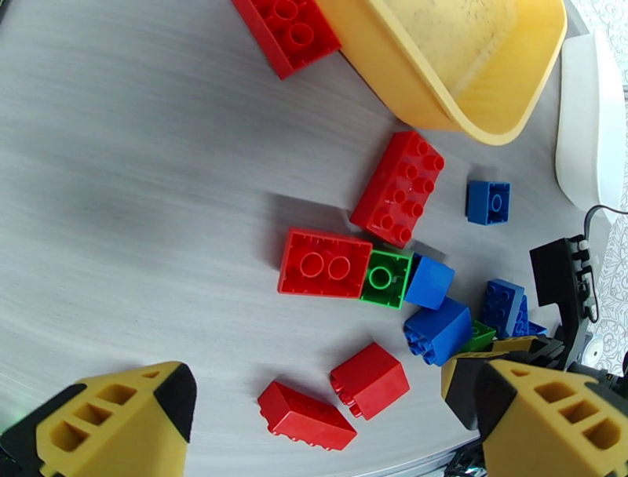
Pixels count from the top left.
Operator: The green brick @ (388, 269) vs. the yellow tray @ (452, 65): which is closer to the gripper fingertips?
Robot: green brick
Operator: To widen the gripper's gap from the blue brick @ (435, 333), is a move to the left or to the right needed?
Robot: left
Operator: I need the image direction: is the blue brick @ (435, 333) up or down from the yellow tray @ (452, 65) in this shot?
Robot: down
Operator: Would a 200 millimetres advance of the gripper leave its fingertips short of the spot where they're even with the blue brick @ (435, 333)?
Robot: no
